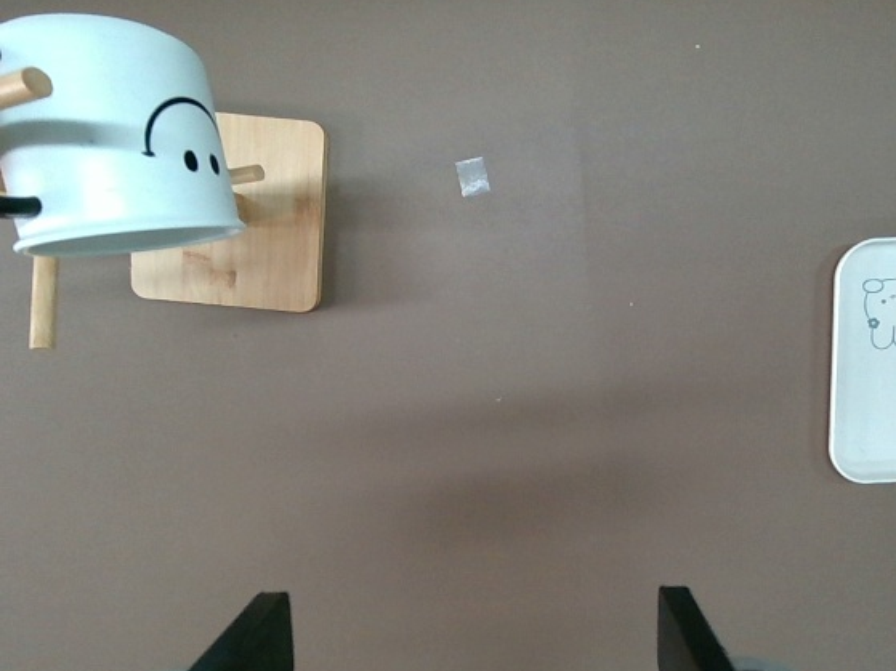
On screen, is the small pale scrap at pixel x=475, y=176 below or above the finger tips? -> above
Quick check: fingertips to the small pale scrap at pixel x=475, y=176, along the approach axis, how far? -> 38.6 cm
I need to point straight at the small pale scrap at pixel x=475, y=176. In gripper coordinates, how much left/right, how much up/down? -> left by 2.7 cm and up by 19.4 cm
